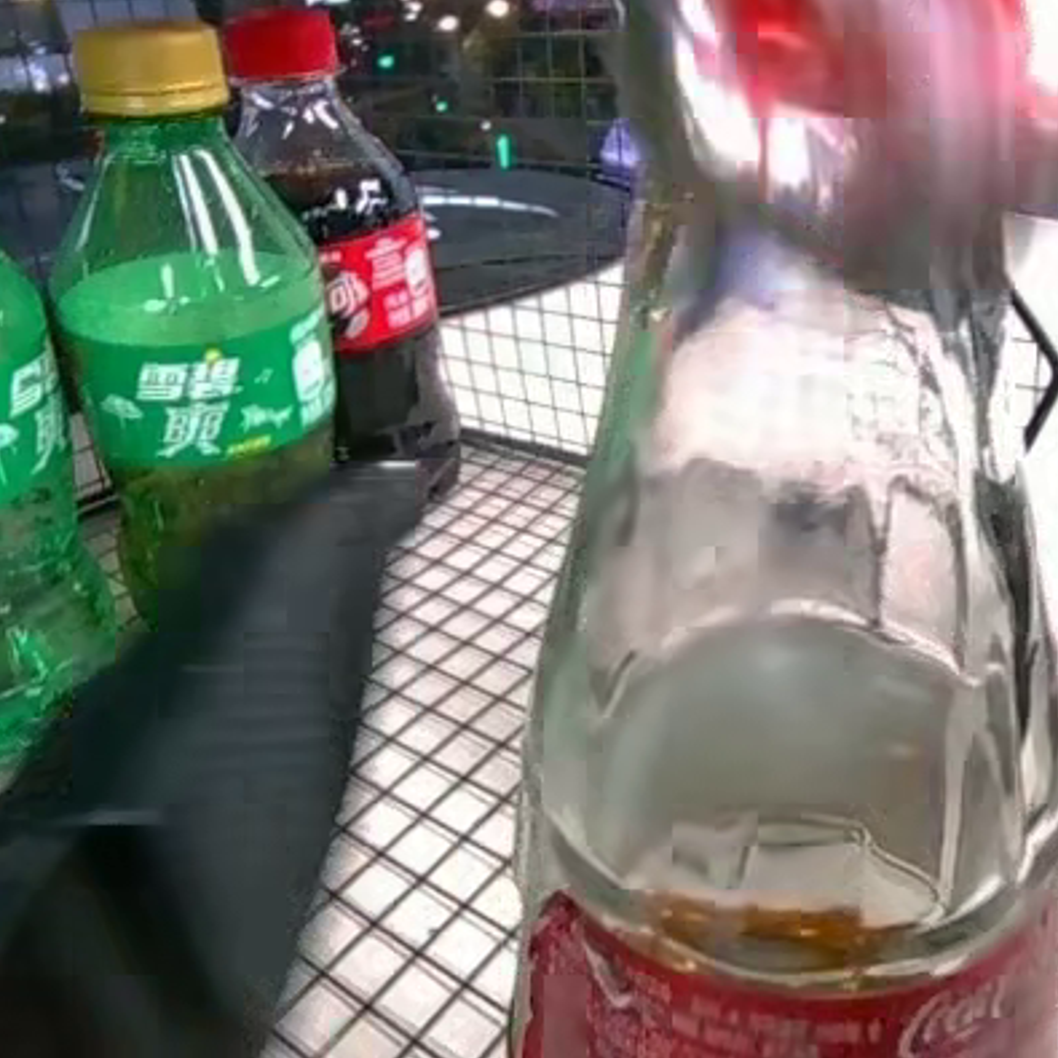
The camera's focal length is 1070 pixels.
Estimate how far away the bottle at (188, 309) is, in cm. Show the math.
True span ~ 5.7 cm
Opposite edges: (62, 343), (316, 276)
Span in pixels = sqrt((316 - 62)**2 + (343 - 276)**2) = 263 px
Distance from the camera = focal length * true span / span in pixels = 1070 * 5.7 / 263 = 23.2 cm
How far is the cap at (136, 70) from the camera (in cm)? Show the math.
True span ~ 3.0 cm
Opposite edges: (75, 76), (221, 62)
Span in pixels = sqrt((221 - 75)**2 + (76 - 62)**2) = 147 px
Distance from the camera = focal length * true span / span in pixels = 1070 * 3.0 / 147 = 21.8 cm
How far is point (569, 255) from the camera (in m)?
0.57
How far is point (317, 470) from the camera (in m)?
0.28
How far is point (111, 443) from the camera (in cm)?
24.6
